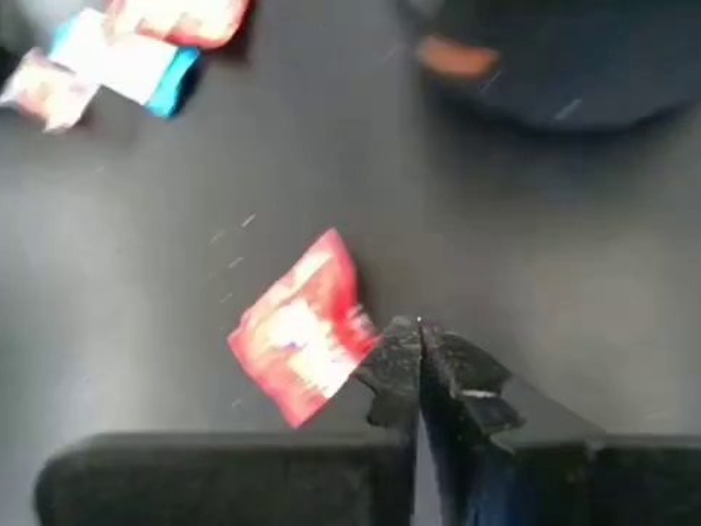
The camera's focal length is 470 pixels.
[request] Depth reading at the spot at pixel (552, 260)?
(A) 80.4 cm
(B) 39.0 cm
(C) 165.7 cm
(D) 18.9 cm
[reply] (D)
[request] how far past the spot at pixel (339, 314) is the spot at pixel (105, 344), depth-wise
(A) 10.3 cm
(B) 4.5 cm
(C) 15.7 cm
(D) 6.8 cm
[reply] (B)
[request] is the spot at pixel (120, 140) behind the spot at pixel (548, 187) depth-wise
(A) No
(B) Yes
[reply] (B)
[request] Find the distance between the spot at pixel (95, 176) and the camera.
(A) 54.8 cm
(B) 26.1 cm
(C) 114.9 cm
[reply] (B)
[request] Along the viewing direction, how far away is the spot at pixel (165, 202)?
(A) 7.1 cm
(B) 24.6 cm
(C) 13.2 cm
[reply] (B)
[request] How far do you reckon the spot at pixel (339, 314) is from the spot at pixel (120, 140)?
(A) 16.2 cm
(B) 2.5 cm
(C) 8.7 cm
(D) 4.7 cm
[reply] (A)
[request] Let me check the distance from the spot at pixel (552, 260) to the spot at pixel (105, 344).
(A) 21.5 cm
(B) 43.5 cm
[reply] (A)
